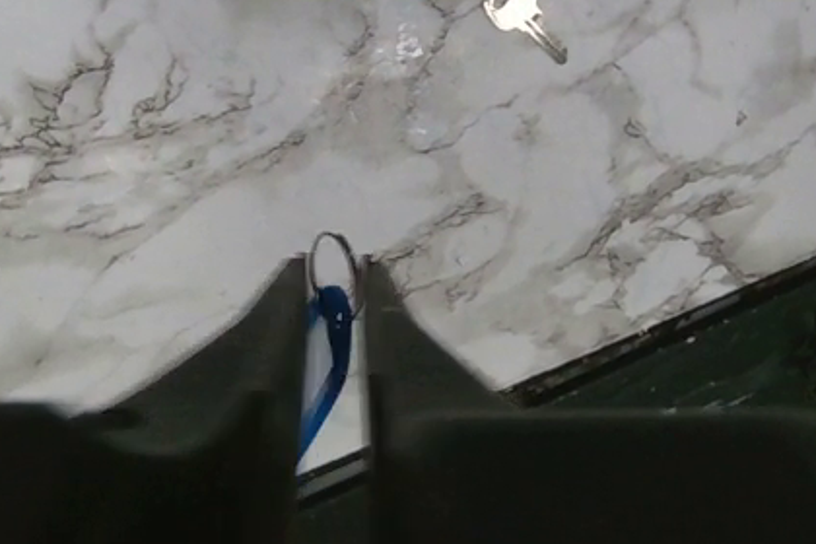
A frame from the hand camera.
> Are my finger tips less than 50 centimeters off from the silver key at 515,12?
yes
